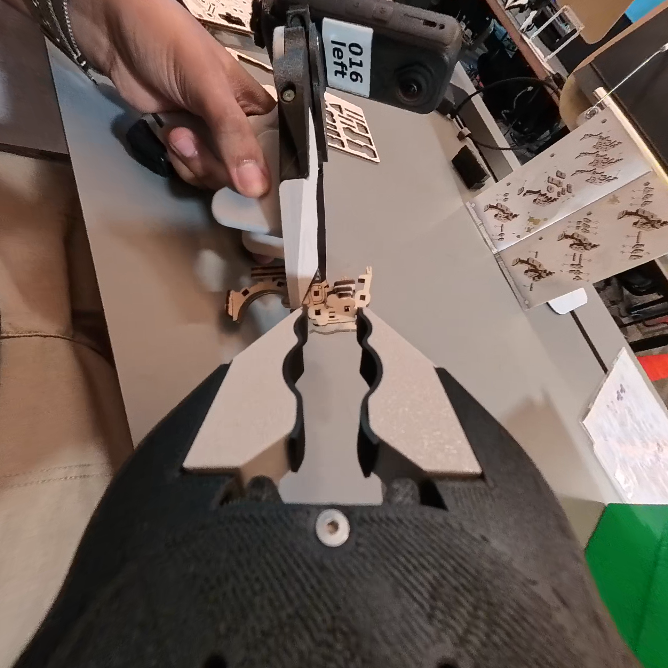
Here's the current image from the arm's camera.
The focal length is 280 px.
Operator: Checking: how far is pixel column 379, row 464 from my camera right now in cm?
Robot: 7.3 cm
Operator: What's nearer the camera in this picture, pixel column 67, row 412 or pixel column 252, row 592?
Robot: Pixel column 252, row 592
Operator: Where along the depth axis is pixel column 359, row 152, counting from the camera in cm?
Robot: 31.9 cm
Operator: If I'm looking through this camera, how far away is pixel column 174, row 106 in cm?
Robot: 16.9 cm
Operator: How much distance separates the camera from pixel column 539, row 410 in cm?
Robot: 31.4 cm
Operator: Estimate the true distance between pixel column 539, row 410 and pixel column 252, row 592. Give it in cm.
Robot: 36.6 cm
